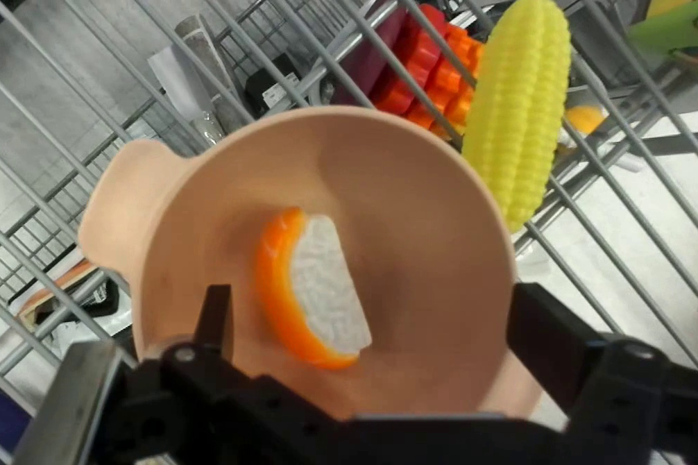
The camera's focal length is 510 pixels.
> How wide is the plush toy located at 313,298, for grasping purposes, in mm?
36 millimetres
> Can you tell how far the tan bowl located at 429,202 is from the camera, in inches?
7.1 inches
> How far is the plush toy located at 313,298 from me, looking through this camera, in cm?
19.3 centimetres
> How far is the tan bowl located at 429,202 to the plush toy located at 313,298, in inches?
2.2 inches
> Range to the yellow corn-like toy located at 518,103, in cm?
18.8 centimetres
